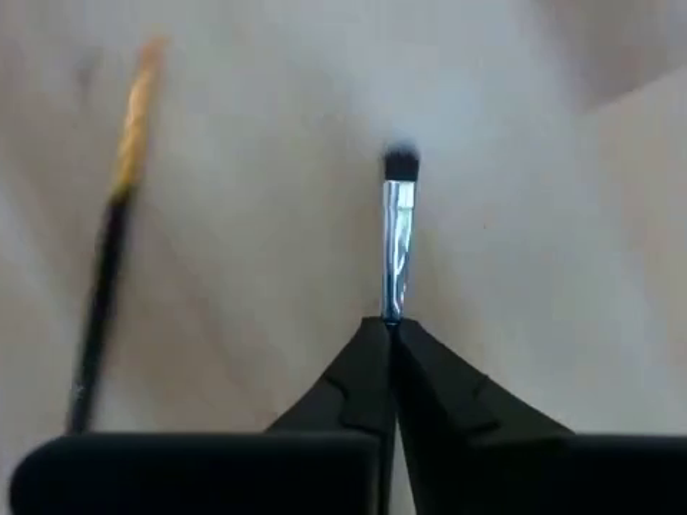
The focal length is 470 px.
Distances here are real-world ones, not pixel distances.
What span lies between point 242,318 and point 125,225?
0.04 m

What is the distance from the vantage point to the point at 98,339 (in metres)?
0.12

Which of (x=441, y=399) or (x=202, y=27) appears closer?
(x=441, y=399)

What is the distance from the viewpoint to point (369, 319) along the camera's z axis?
10.5 centimetres

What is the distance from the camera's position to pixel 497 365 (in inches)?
4.67

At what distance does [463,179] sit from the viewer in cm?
11.3

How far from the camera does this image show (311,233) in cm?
11.4

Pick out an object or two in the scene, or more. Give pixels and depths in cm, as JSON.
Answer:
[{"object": "thin paintbrush", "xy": [392, 235], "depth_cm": 11.2}, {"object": "silver ferrule", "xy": [392, 292], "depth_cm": 11.2}]

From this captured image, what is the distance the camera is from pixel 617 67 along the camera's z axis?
0.11m

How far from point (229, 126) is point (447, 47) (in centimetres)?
5.5

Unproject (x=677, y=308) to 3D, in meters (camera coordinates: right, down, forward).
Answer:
(0.085, 0.013, 0.117)

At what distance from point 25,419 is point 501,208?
0.435 feet

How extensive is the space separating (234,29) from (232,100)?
0.02m

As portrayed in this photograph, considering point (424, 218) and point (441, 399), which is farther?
point (424, 218)

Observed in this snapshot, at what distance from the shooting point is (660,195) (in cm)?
11.4

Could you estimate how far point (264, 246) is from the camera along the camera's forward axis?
4.51 inches

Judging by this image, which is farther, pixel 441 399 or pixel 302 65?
pixel 302 65

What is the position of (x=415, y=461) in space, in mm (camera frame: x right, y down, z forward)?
(13, 36, 81)
